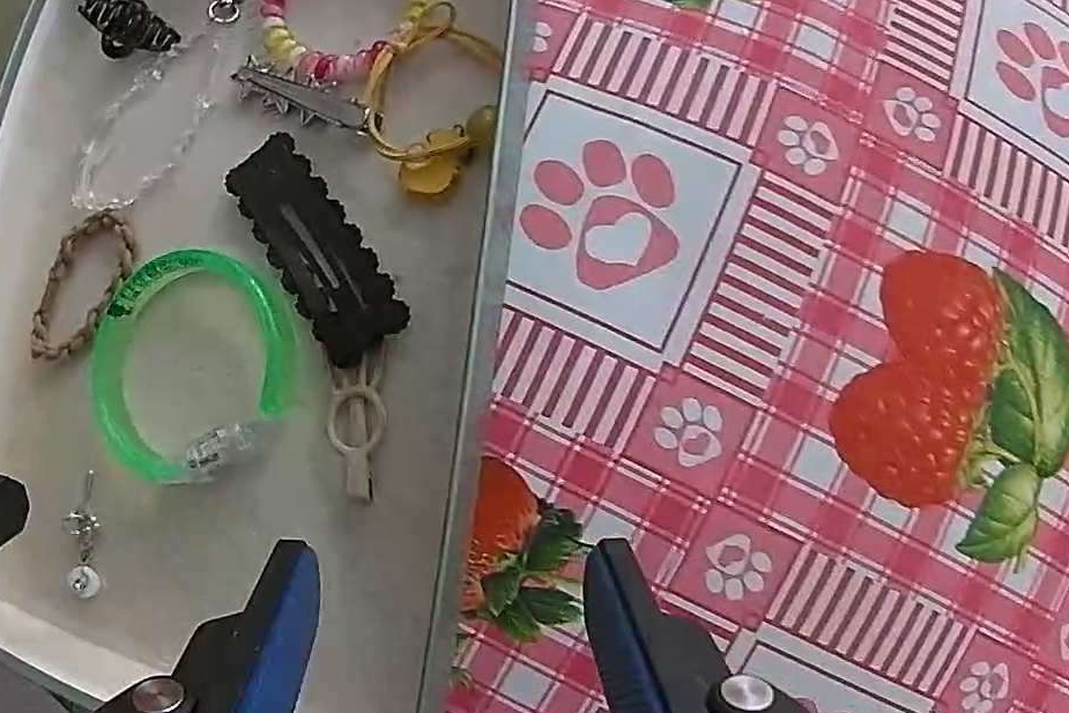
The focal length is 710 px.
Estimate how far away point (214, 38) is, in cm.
23.9
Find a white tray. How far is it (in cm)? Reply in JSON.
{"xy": [180, 554], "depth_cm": 22.6}
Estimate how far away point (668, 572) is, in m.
0.190
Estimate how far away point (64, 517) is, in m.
0.241
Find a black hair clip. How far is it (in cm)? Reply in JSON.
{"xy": [335, 277], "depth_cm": 21.1}
